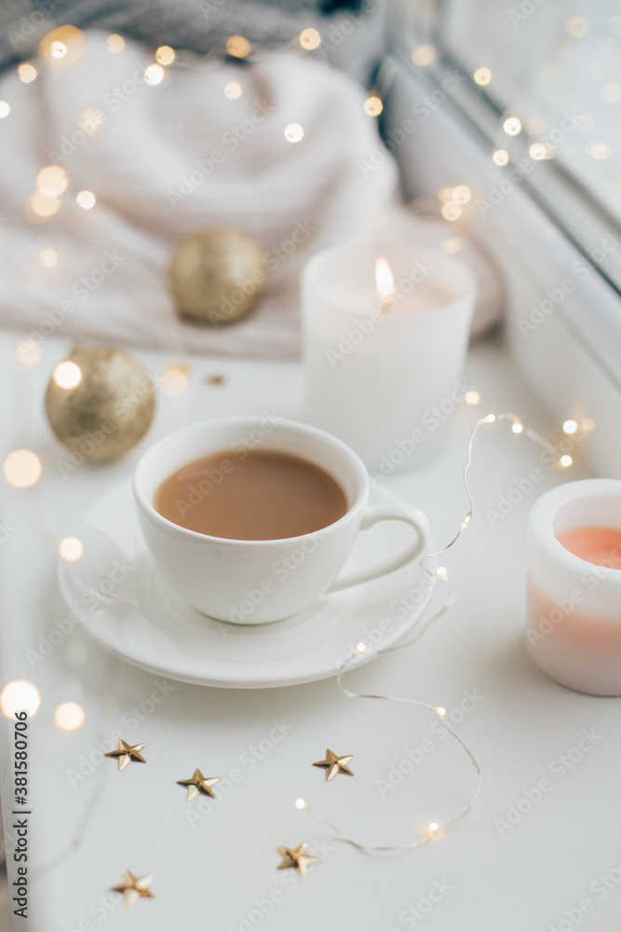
Identify whichever of the white saucer and the white pillar candle at (385, 348) lies farther from the camera. -> The white pillar candle
Please report the distance between the lens and the gold ornament ball at (100, 403). -> 0.621 m
Depth-wise, which is further back, the spot at pixel (164, 72) or the white coffee cup? -> The spot at pixel (164, 72)
Less than 2 m between the lens and the spot at pixel (12, 97)? -> Yes
